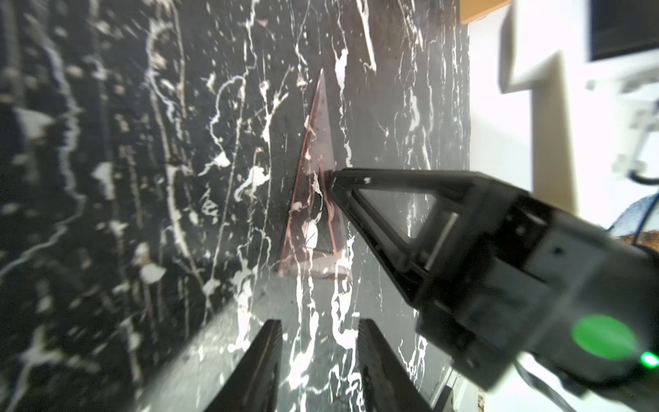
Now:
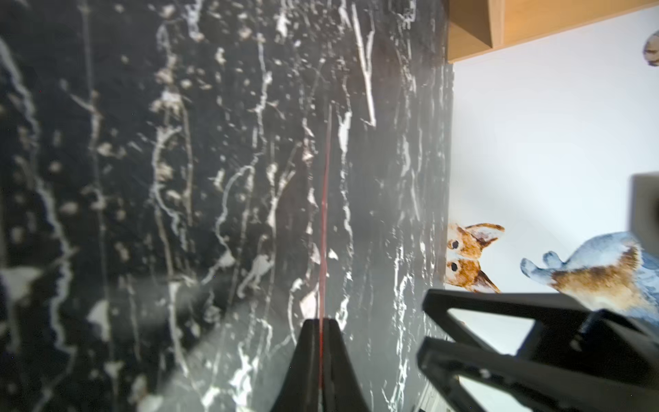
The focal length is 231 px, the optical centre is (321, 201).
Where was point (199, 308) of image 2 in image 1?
[197, 199]
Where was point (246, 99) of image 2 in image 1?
[235, 12]
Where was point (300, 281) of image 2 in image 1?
[300, 205]
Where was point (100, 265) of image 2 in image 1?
[103, 130]
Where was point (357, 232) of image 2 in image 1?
hidden
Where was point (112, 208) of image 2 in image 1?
[111, 81]
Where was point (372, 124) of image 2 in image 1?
[372, 67]
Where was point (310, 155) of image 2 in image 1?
[304, 82]
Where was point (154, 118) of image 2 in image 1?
[146, 9]
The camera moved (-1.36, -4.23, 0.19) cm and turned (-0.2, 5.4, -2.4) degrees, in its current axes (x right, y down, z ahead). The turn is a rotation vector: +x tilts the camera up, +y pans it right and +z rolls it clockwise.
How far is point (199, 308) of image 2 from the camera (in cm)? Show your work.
Same point in image 1: (197, 199)
Lens distortion: small
Without the rotation = (197, 199) rotated by (0.2, -5.4, 2.4) degrees = (168, 192)
Disparity in y = 192 - 308 = -116 px
Pixels from centre = 192 - 201 = -9 px
Depth = (focal length × move down - pixels from centre × move ahead) / disparity = (231 × (-4.23) - (-9) × 0.19) / (-116) = (-977.13 - (-1.71)) / (-116) = -975.42 / (-116) = 8.4 cm
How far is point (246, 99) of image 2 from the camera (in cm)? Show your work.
Same point in image 1: (235, 12)
Lens distortion: small, but non-square pixels can throw off triangulation
Depth ≈ 10.0 cm
